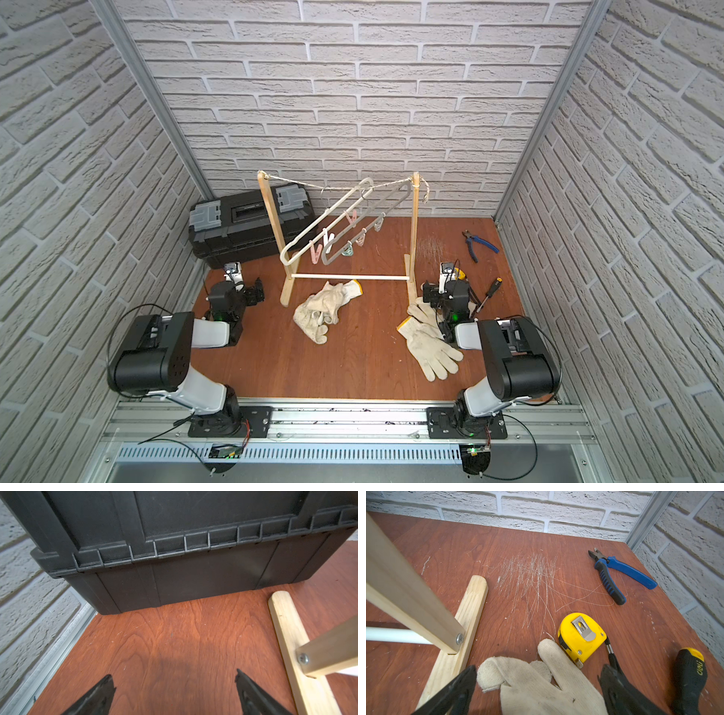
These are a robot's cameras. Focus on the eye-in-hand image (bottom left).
Query: Which horizontal and vertical shift centers the end effector on the black toolbox at pixel (174, 539)?
Result: Left: 0.2 centimetres, up: 8.7 centimetres
Query: remaining fingertip advance to the black toolbox at pixel (174, 539)?
Result: 8.4 centimetres
